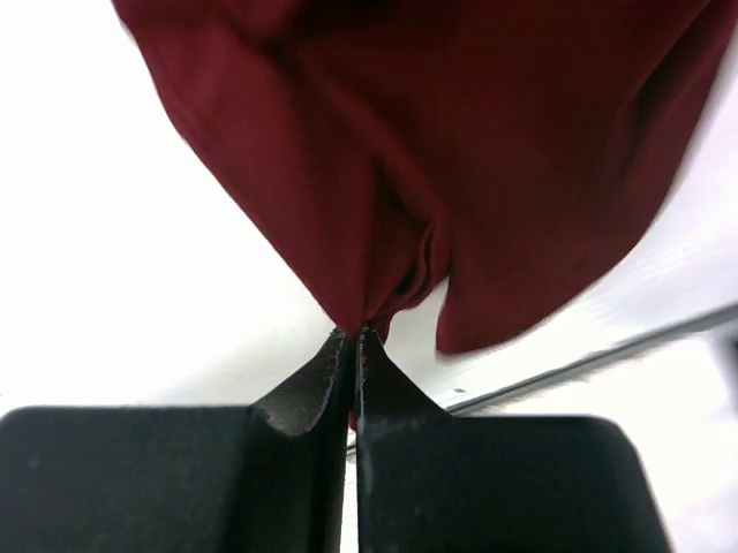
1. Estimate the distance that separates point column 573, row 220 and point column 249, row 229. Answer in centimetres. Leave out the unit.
21.6
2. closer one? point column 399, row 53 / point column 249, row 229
point column 399, row 53
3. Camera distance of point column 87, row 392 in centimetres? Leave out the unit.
33.4
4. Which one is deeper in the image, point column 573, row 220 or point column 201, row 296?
point column 201, row 296
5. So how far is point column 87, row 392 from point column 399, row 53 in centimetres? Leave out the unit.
32.3
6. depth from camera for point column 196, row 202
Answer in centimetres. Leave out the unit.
32.5
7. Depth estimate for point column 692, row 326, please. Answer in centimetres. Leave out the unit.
29.1
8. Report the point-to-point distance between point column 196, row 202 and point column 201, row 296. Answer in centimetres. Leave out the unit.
6.9
